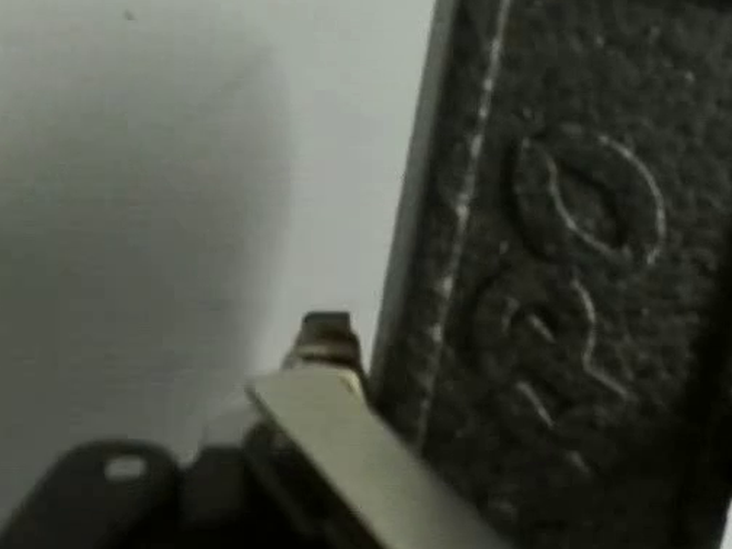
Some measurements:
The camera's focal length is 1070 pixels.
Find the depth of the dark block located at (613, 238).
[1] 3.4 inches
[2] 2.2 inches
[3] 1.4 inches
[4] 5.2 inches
[4]
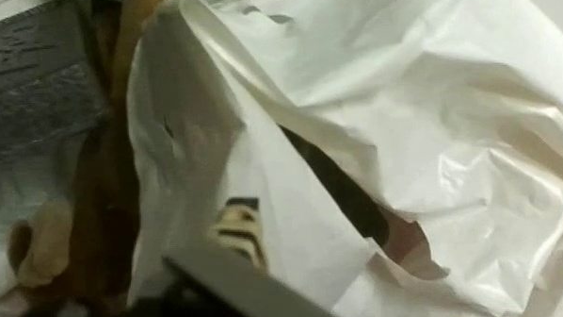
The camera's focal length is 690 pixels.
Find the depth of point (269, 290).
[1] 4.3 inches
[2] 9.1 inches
[1]
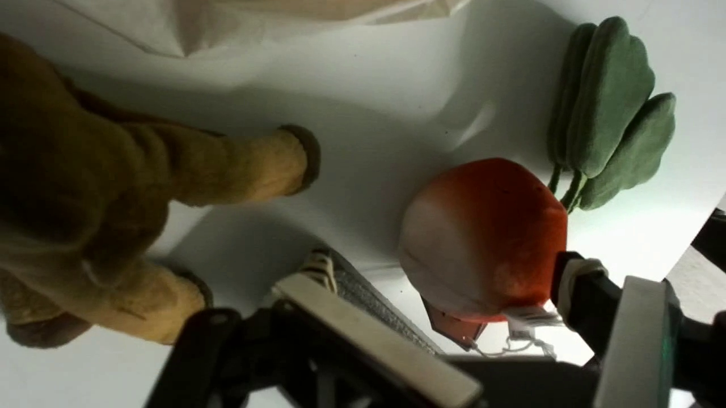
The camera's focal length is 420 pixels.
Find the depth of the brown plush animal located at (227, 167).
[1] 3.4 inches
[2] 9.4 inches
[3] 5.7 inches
[3]
